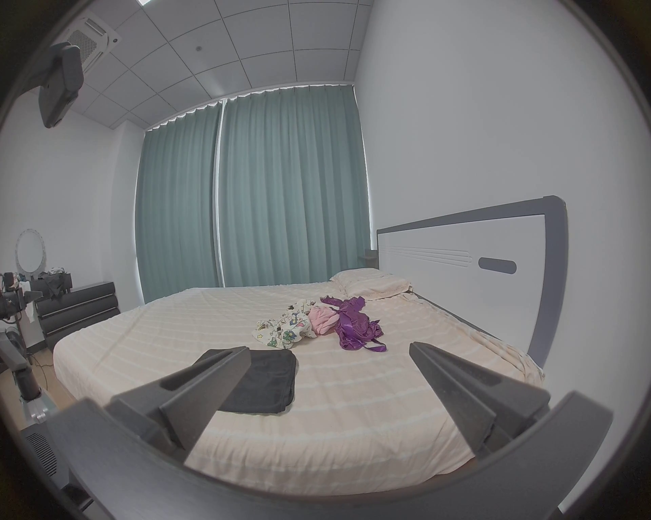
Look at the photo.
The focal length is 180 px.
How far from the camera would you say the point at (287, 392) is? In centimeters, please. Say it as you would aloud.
thirty-six centimetres
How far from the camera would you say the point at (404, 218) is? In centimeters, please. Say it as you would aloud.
one hundred twelve centimetres
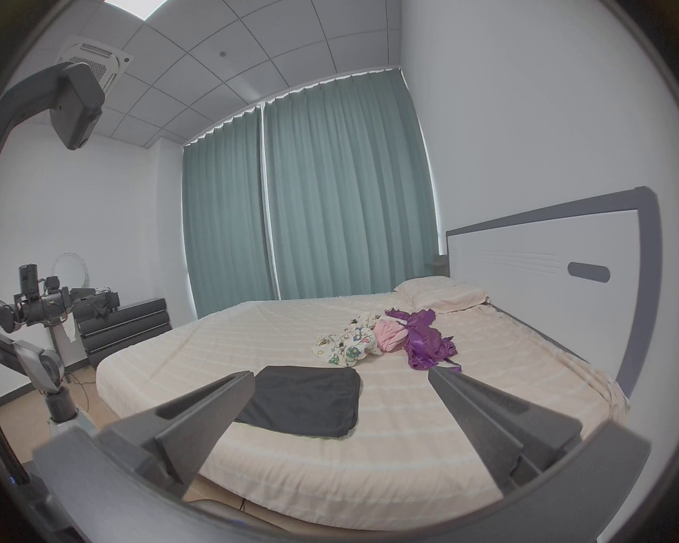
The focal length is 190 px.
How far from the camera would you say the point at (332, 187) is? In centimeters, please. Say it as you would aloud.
one hundred ninety-two centimetres
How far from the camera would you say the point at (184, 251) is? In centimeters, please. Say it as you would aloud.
two hundred thirty-nine centimetres
